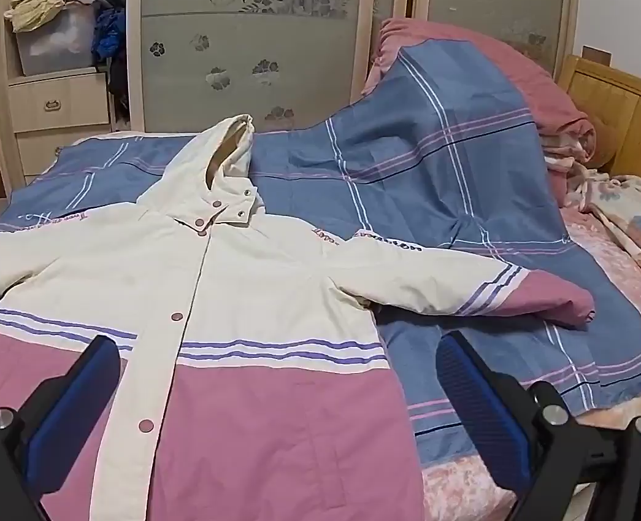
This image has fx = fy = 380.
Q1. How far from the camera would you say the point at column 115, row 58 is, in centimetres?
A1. about 101.5 centimetres

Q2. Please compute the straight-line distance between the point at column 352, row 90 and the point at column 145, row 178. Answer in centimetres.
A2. about 83.1 centimetres

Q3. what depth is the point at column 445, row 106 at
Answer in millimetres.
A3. about 785 millimetres

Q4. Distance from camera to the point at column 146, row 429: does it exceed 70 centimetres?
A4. no

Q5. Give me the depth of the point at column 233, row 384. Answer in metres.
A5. about 0.374 metres

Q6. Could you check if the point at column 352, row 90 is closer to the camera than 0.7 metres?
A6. no

